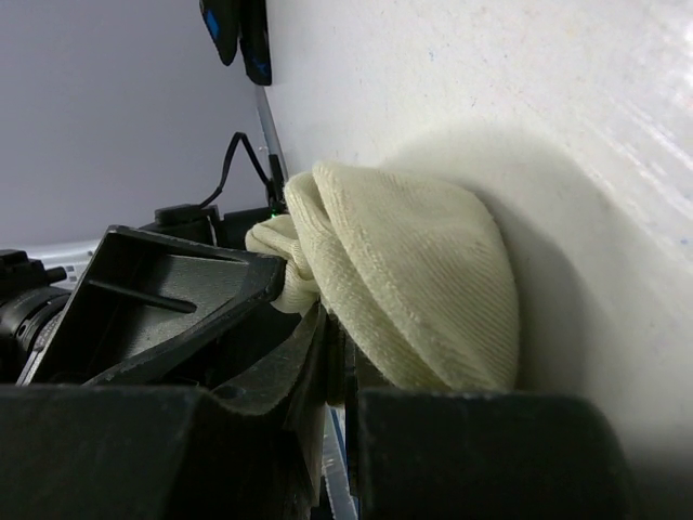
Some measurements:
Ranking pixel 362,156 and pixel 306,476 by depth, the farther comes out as pixel 362,156.
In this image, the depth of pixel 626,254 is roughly 4.6 cm.
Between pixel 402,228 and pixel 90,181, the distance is 68.3 cm.
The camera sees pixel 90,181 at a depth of 62.1 cm.
